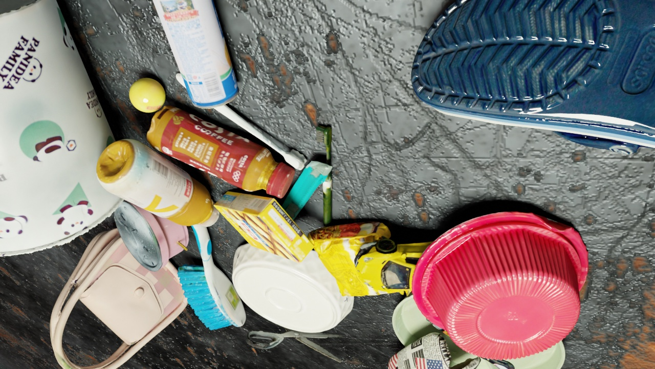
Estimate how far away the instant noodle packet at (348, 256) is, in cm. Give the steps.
Edges: (315, 251), (408, 251)
Real size across the line of sight: about 12.3 cm
Size in the image = 408 - 315 = 93 px
Focal length: about 470 px
Depth = focal length * real size / size in the image = 470 * 12.3 / 93 = 62.2 cm
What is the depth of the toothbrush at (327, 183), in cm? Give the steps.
Edges: (324, 125), (325, 226)
Real size across the line of sight: about 12.3 cm
Size in the image = sqrt((325 - 324)^2 + (226 - 125)^2) = 101 px
Depth = focal length * real size / size in the image = 470 * 12.3 / 101 = 57.2 cm
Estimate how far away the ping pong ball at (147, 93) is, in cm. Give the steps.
Edges: (128, 95), (165, 95)
Real size across the line of sight: about 4.3 cm
Size in the image = 165 - 128 = 37 px
Depth = focal length * real size / size in the image = 470 * 4.3 / 37 = 54.6 cm
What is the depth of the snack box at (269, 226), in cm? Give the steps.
Edges: (232, 191), (300, 261)
Real size across the line of sight: about 12.8 cm
Size in the image = sqrt((300 - 232)^2 + (261 - 191)^2) = 98 px
Depth = focal length * real size / size in the image = 470 * 12.8 / 98 = 61.4 cm
